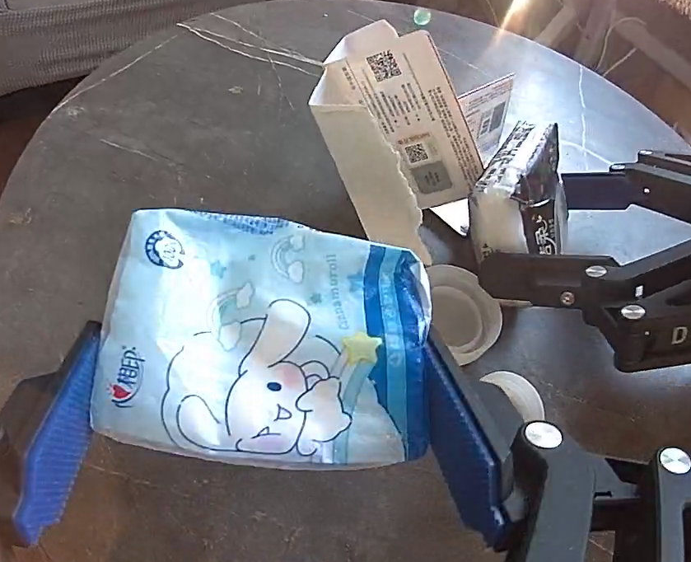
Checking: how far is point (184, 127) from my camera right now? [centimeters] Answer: 23
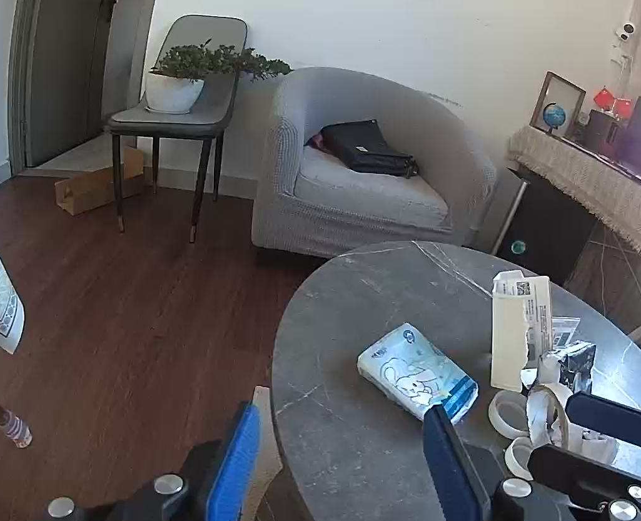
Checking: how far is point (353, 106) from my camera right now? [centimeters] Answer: 145
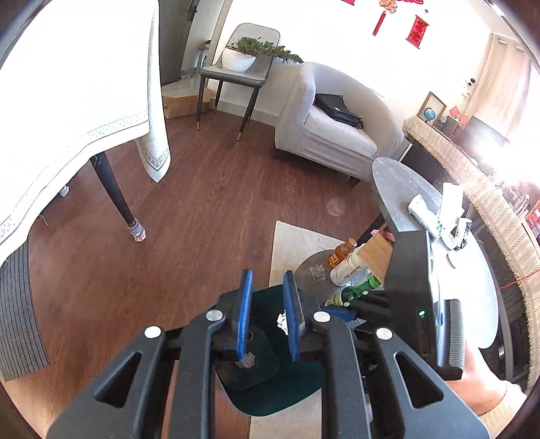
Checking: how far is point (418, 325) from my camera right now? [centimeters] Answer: 8
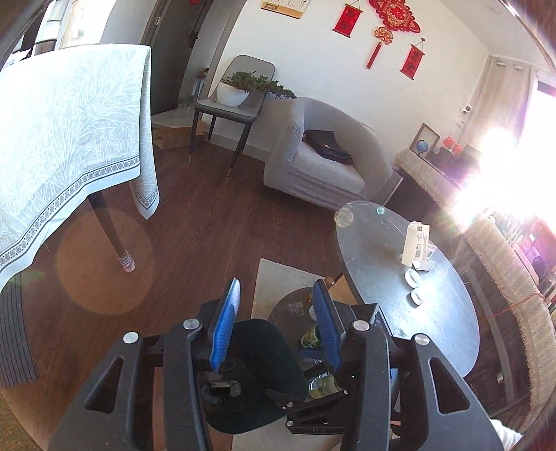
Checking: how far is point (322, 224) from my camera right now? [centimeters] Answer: 136
